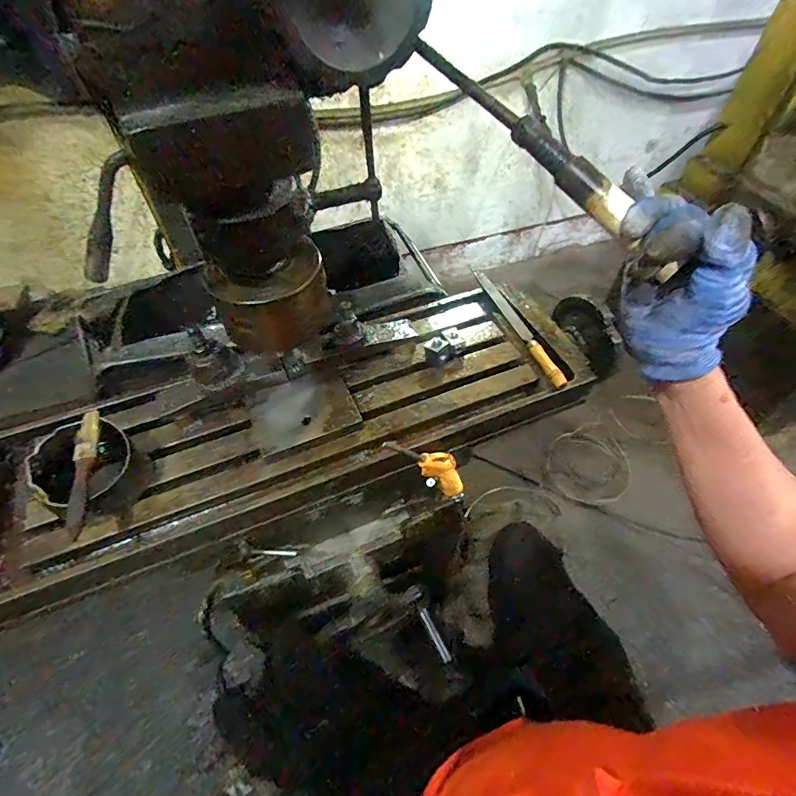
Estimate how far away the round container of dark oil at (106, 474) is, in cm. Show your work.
Edges: (28, 485), (130, 440)
Actual span ≈ 12.6 cm
Span in the image = √((130 − 28)² + (485 − 440)²) = 111 px
Focal length ≈ 440 px
Distance from the camera = focal length × actual span / span in the image = 440 × 12.6 / 111 = 49.9 cm
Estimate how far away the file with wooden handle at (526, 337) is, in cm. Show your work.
Edges: (474, 271), (564, 387)
Actual span ≈ 22.4 cm
Span in the image = √((564 − 474)² + (387 − 271)²) = 147 px
Distance from the camera = focal length × actual span / span in the image = 440 × 22.4 / 147 = 67.0 cm
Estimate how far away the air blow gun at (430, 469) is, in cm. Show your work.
Edges: (390, 441), (457, 500)
Actual span ≈ 12.3 cm
Span in the image = √((457 − 390)² + (500 − 441)²) = 89 px
Distance from the camera = focal length × actual span / span in the image = 440 × 12.3 / 89 = 60.8 cm
